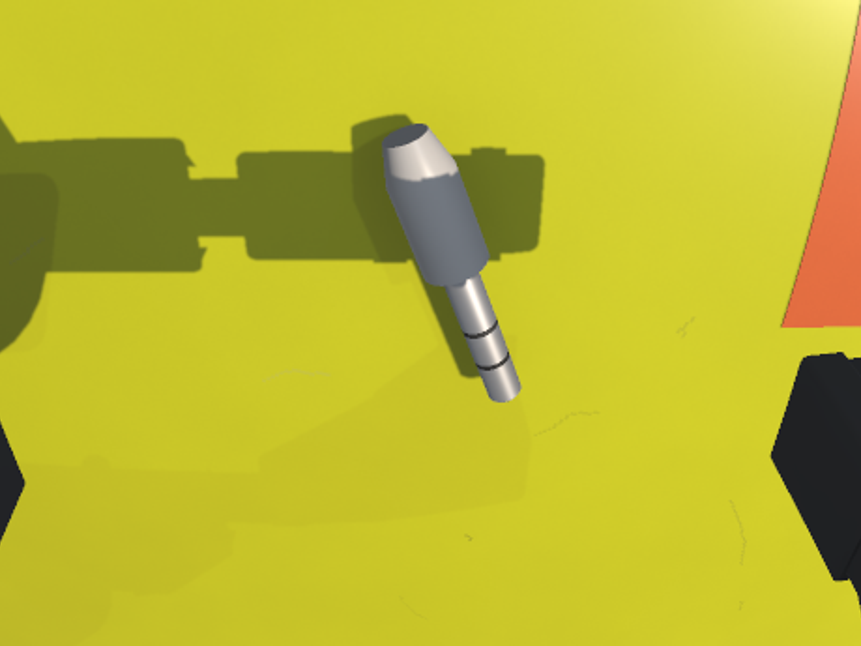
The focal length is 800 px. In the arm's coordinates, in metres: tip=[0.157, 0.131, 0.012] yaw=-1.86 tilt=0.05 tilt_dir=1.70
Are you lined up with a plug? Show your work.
Plug: pixel (448, 246)
Spot straight below the gripper: (402, 211)
Gap right in the image ≈ 0.007 m
Gap up in the image ≈ 0.000 m
Image right, in the arm's axes = (cos(yaw), sin(yaw)) = (cos(-1.86), sin(-1.86)) = (-0.285, -0.958)
Image up, in the arm's axes = (-sin(yaw), cos(yaw)) = (0.958, -0.285)
Move = gap right × image right + gap up × image up = 0.007 × (-0.285, -0.958) + 0.000 × (0.958, -0.285) = (-0.002, -0.007) m
Goal = tip + move = (0.157, 0.131) + (-0.002, -0.007) = (0.155, 0.124) m
Distance to move = √((-0.002)² + (-0.007)²) = 0.007 m
Lined up (within 0.02 m)? 0.007 < 0.02, so yes
